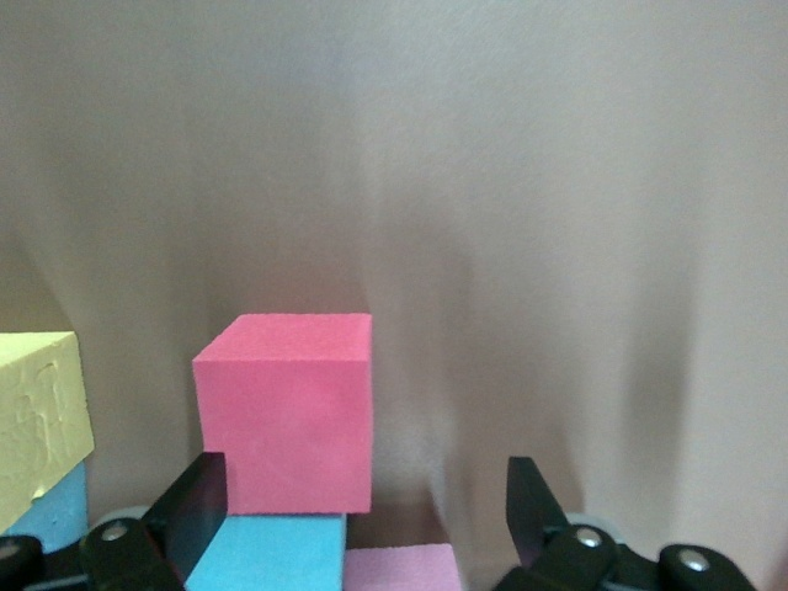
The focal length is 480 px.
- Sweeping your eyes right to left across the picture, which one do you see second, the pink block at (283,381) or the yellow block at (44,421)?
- The yellow block.
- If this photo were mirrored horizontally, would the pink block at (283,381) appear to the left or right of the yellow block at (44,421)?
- Left.
